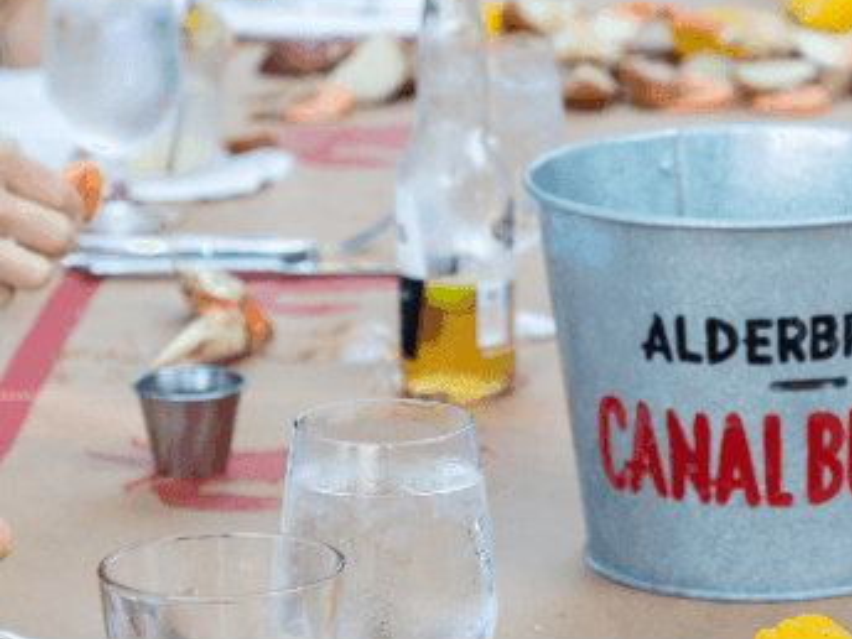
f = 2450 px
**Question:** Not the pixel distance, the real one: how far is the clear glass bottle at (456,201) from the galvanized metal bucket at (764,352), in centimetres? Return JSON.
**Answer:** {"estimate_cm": 30.3}

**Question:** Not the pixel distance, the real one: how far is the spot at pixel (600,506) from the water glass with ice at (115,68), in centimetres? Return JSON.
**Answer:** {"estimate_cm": 52.3}

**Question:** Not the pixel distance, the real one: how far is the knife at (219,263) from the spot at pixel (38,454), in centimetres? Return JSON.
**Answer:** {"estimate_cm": 25.0}

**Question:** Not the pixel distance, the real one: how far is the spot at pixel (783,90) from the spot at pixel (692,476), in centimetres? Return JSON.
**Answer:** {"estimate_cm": 76.1}

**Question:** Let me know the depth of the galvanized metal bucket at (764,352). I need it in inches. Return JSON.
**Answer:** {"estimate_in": 39.4}

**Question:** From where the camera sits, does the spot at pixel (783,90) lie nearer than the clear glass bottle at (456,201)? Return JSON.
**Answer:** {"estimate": false}

